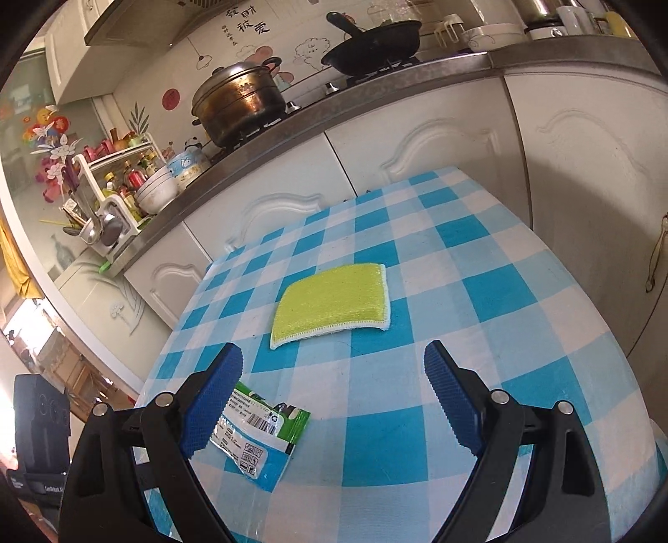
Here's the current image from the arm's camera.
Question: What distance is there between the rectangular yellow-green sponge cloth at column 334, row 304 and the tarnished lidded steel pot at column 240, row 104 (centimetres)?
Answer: 61.1 centimetres

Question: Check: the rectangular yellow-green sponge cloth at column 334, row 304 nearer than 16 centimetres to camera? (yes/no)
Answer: no

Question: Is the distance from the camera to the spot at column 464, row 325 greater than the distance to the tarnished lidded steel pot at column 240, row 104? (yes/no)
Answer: no

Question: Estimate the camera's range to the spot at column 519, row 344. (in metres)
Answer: 0.148 metres

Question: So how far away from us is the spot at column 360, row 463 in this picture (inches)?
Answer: 5.4 inches

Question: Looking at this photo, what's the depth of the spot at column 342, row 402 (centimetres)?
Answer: 18.3 centimetres

